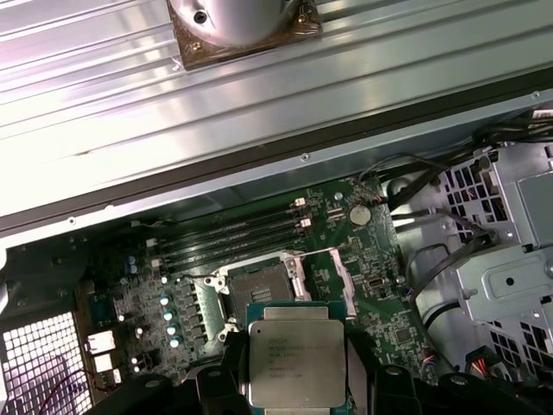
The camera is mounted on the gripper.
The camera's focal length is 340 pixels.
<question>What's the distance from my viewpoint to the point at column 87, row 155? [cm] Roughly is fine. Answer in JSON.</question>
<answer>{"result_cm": 38}</answer>
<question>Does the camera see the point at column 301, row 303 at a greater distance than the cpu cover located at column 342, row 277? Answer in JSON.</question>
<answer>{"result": false}</answer>
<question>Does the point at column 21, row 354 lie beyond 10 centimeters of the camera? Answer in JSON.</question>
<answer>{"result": true}</answer>
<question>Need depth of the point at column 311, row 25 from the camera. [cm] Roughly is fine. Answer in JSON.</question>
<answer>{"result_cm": 37}</answer>
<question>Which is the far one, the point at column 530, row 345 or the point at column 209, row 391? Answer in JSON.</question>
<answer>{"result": "point at column 530, row 345"}</answer>
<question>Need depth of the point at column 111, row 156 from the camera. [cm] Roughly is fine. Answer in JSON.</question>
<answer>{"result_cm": 38}</answer>
